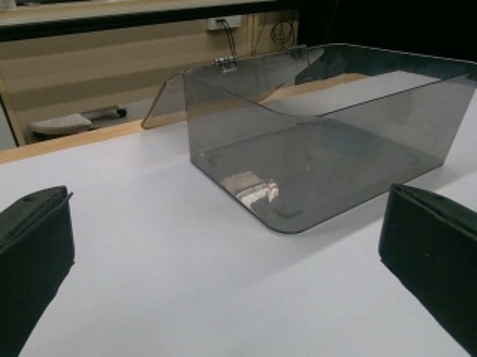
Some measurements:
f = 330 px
how wide the box is? Don't use digits.
=> ten inches
Need depth of the box from the camera. Don't use digits.
=> eight inches
